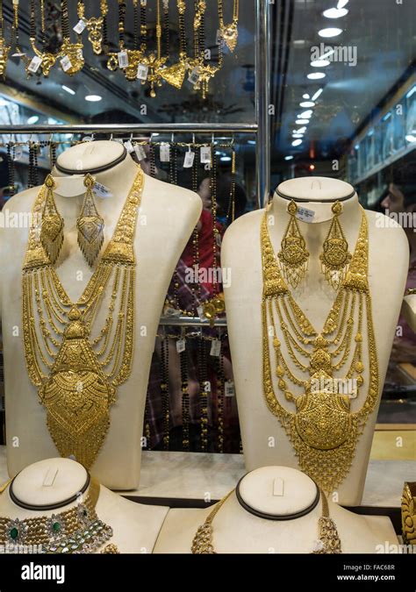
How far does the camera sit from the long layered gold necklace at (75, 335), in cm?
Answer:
The camera sees the long layered gold necklace at (75, 335) at a depth of 110.7 centimeters.
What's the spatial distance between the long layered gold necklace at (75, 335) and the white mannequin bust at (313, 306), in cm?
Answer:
A string stretched from the long layered gold necklace at (75, 335) to the white mannequin bust at (313, 306) would measure 26.3 centimeters.
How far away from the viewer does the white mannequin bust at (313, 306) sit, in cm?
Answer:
The distance from the camera to the white mannequin bust at (313, 306) is 110.8 centimeters.
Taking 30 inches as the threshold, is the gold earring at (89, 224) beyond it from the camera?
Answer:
yes
